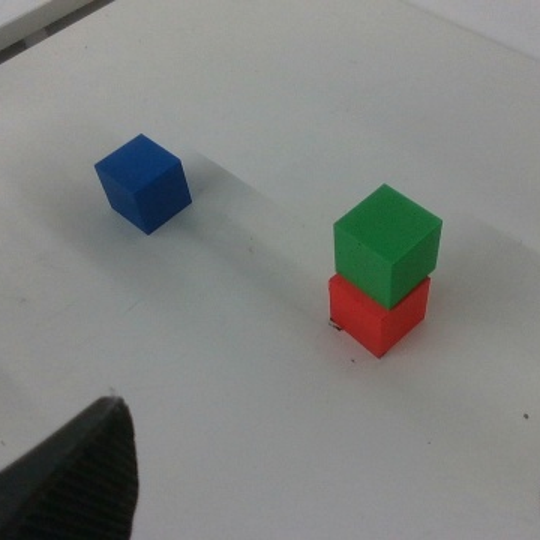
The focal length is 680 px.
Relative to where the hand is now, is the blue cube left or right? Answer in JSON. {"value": "left"}
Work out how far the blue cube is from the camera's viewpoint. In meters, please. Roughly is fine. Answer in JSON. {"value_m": 0.53}
